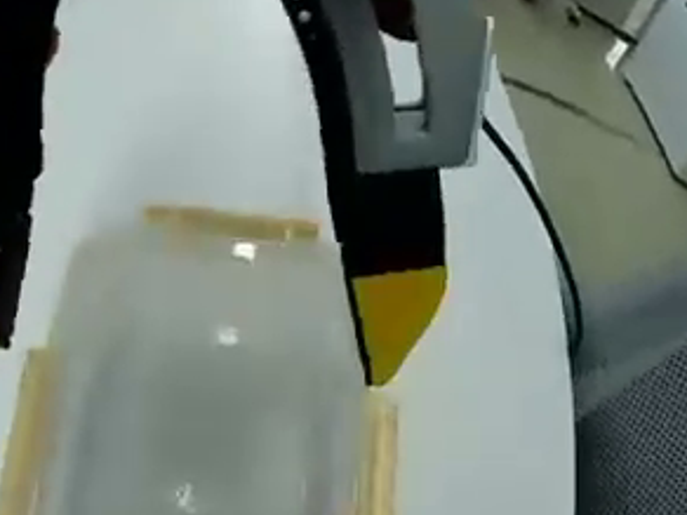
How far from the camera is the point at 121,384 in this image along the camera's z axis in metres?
0.197

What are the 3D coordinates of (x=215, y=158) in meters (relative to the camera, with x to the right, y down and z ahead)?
(-0.071, -0.058, 0.278)

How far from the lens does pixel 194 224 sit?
0.250 metres

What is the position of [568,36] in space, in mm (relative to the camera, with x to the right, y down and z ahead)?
(1296, -1274, 2403)

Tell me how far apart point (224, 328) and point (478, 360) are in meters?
0.131

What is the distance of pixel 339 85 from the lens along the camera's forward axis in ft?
0.261

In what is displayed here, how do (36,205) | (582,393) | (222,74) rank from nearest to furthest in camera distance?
(36,205) < (582,393) < (222,74)

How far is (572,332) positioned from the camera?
0.286m

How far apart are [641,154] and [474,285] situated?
220.3cm

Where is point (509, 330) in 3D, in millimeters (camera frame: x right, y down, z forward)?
(94, 37, 269)

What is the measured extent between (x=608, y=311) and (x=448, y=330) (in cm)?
11.6

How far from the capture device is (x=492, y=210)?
315mm

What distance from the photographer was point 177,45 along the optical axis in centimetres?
33.1

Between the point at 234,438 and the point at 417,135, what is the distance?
160mm

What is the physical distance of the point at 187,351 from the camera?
0.698 feet

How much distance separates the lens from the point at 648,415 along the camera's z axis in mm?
247

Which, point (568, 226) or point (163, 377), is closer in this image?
point (163, 377)

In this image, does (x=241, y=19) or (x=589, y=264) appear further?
(x=589, y=264)

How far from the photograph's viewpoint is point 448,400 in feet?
0.772

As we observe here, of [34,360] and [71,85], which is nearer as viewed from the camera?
[34,360]

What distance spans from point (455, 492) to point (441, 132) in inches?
7.23

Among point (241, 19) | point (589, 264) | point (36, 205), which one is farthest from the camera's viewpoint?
point (589, 264)

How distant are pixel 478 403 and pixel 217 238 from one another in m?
0.156
